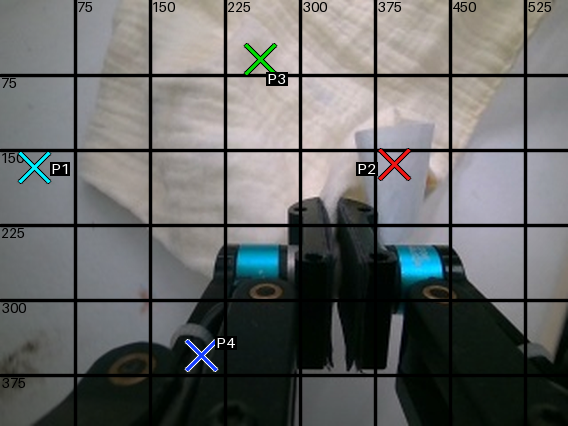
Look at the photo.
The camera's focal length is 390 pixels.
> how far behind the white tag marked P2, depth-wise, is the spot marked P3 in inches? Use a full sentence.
From the camera, the spot marked P3 is more distant than the white tag marked P2 by 1.8 in.
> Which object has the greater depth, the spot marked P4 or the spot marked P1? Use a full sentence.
In this photo, of the spot marked P4 and the spot marked P1, the more distant one is the spot marked P1.
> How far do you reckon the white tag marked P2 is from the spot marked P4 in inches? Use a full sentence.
As the crow flies, the white tag marked P2 to the spot marked P4 is 4.4 in.
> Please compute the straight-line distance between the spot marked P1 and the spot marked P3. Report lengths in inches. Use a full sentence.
The spot marked P1 and the spot marked P3 sit about 5.7 in from each other.
